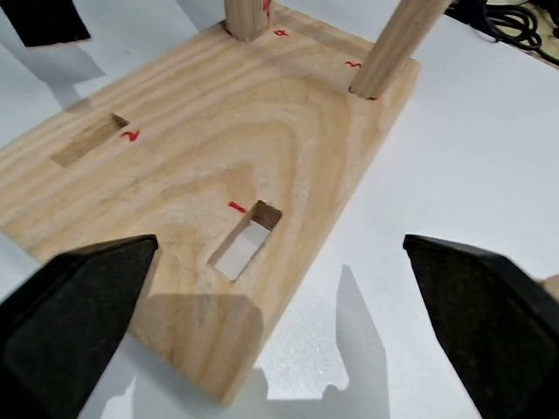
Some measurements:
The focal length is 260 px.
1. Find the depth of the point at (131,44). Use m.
0.20 metres
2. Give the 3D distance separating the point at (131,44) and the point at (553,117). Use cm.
35 centimetres
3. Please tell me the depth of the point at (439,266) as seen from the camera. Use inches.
3 inches
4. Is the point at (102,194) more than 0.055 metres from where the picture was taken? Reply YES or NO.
YES
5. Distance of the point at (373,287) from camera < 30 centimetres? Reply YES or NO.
YES
